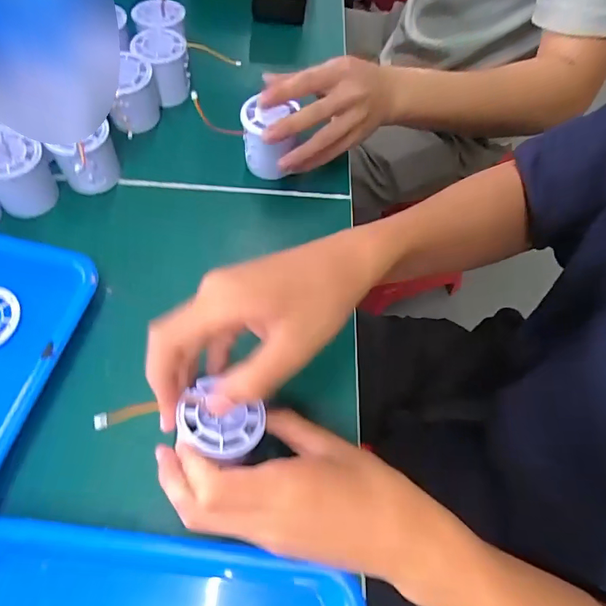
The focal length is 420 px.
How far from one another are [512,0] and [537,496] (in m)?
0.60

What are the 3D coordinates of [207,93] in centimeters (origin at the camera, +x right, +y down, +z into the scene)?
(-11.1, -23.8, 48.8)

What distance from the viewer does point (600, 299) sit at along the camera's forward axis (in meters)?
0.31

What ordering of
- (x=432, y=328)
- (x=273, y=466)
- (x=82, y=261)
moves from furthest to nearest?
(x=432, y=328) > (x=82, y=261) > (x=273, y=466)

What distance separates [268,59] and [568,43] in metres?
0.38

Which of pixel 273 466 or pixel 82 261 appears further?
pixel 82 261

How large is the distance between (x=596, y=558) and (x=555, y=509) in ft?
0.15

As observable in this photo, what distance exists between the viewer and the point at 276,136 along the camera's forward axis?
0.37m

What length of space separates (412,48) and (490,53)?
136 mm

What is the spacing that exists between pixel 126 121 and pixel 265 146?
15.3 cm

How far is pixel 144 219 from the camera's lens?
1.366 ft

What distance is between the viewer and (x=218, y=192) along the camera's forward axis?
418 millimetres

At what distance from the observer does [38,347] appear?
315 mm

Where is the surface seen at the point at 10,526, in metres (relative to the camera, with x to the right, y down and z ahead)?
(-0.181, 0.138, 0.246)

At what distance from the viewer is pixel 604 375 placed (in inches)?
11.91

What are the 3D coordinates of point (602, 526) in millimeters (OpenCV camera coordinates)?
(197, 148, 289)

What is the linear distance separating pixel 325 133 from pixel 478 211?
149mm

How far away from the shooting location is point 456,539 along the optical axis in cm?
24.0

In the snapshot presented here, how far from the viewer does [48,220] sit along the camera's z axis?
1.331ft

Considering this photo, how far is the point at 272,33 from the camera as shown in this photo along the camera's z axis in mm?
583

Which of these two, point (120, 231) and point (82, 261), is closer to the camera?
point (82, 261)

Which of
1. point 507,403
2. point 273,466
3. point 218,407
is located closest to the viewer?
point 273,466

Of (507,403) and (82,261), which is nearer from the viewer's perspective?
(82,261)
